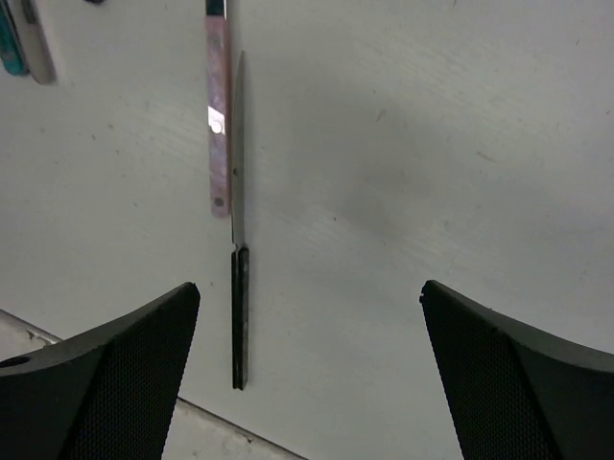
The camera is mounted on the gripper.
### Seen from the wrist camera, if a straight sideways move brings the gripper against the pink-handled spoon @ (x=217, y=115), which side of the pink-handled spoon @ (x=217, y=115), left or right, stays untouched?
left

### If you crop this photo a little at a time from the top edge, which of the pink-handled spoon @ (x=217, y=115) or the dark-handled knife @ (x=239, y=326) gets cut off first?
the pink-handled spoon

